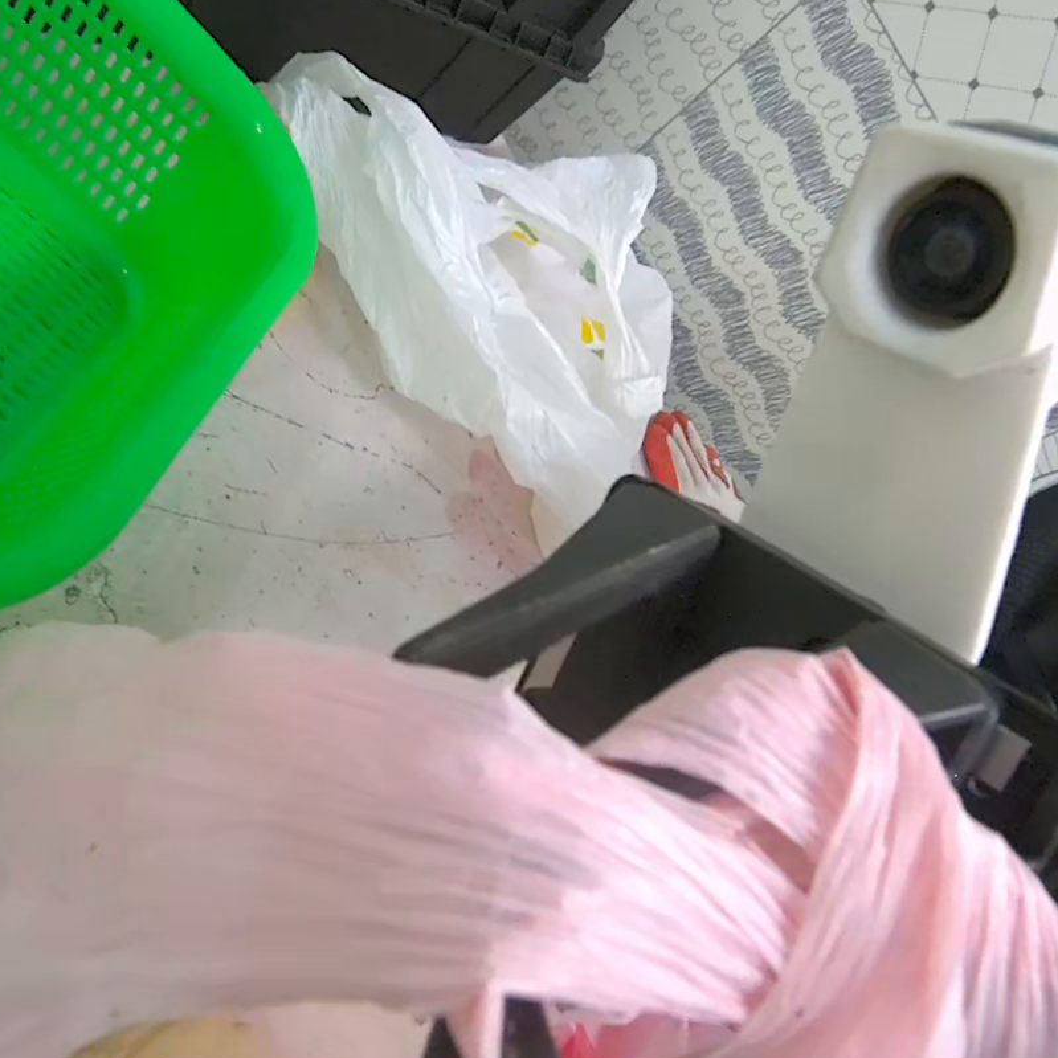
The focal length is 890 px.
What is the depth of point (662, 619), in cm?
16.8
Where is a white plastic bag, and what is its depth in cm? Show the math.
Pixel: (503, 289)
Opposite edges: (314, 53), (655, 412)
Apparent size = sqrt((655 - 314)^2 + (412 - 53)^2) = 495 px
True size ≈ 27.1 cm
Distance from the camera = focal length * true size / apparent size = 890 * 27.1 / 495 = 48.7 cm
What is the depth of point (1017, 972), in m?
0.112
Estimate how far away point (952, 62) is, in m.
0.621
